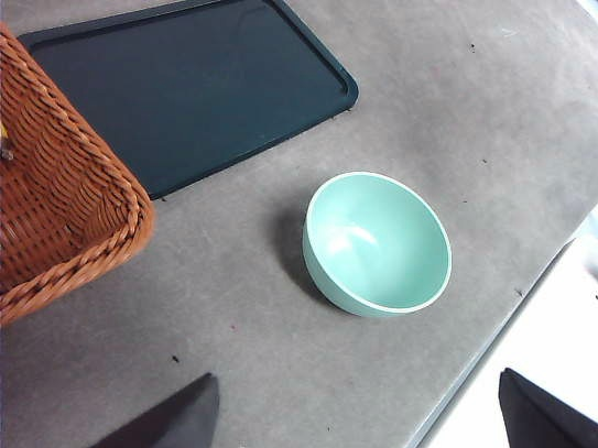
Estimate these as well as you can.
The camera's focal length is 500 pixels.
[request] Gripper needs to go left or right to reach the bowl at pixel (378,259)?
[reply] right
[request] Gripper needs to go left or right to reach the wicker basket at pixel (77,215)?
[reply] left
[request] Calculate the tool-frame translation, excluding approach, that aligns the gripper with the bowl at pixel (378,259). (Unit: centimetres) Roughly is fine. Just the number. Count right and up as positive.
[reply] [1, -8]
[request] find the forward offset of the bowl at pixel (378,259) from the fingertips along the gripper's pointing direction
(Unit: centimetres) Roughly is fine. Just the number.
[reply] 30
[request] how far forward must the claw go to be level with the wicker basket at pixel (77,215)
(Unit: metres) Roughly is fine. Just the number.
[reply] 0.20
